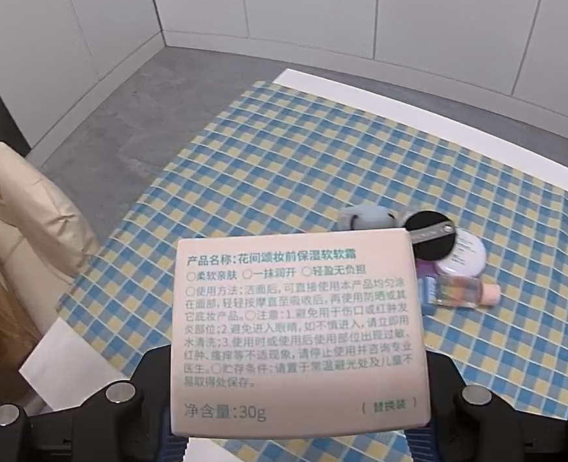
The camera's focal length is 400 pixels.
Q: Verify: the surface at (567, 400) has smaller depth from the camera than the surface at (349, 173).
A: yep
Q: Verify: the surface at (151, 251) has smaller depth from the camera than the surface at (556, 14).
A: yep
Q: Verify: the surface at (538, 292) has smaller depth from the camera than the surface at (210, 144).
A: yep
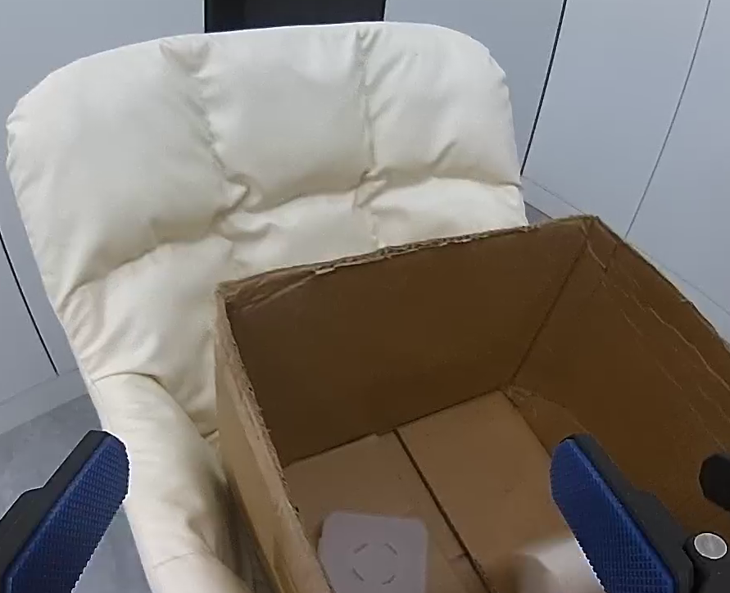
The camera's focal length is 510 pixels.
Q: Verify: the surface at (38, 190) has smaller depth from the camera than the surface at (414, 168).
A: yep
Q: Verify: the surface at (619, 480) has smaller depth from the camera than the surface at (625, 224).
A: yep
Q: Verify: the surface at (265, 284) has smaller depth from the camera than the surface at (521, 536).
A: yep
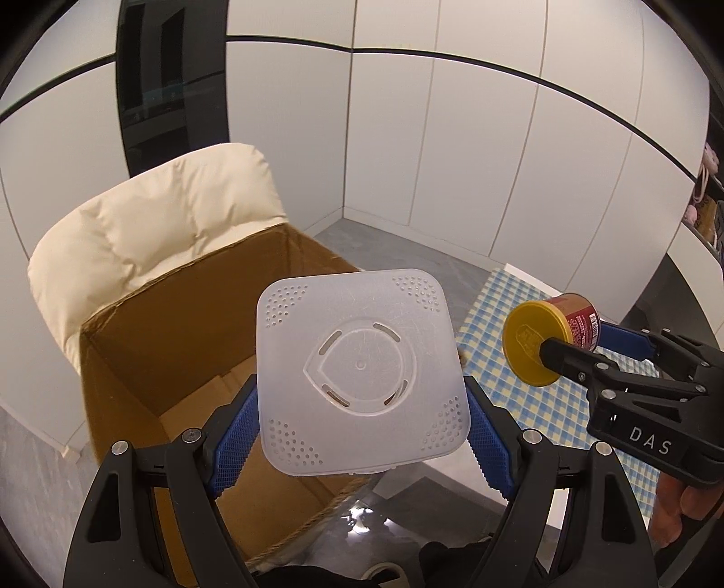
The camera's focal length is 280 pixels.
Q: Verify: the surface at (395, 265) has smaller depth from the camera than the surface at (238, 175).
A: nope
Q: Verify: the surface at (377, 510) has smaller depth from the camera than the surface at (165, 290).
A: nope
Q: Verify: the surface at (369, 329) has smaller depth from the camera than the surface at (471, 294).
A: yep
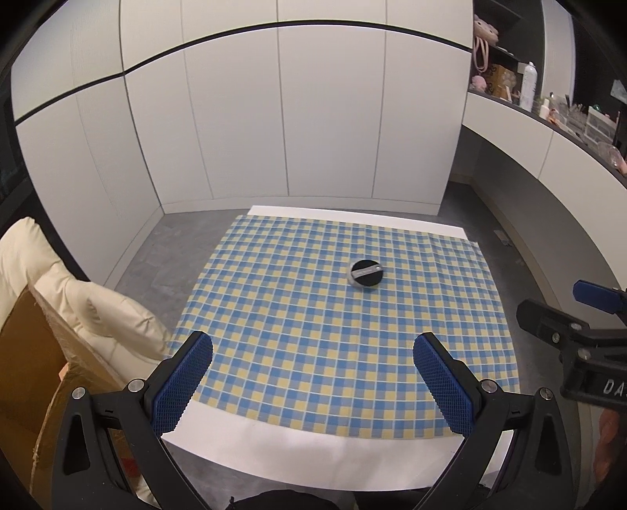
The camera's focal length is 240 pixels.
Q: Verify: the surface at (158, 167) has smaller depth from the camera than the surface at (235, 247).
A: nope
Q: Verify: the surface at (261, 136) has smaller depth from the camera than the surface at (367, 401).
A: nope
